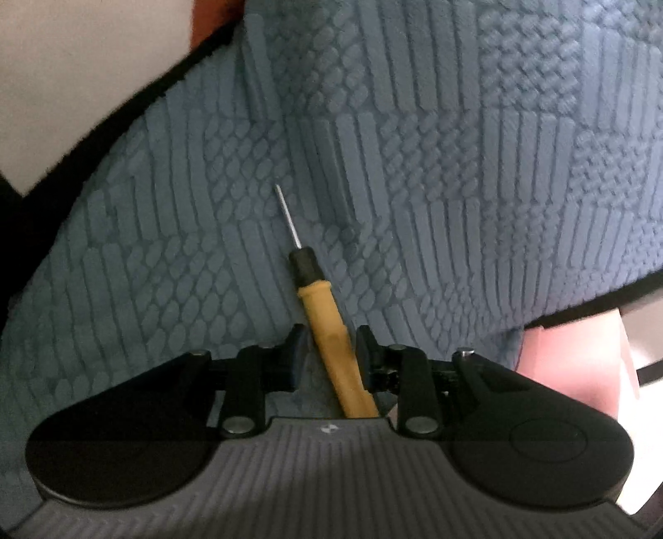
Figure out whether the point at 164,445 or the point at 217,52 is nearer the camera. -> point at 164,445
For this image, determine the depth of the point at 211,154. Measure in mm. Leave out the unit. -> 158
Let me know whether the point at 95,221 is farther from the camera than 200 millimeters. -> No
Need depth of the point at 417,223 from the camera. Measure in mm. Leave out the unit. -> 189
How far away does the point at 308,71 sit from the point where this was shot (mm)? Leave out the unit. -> 134
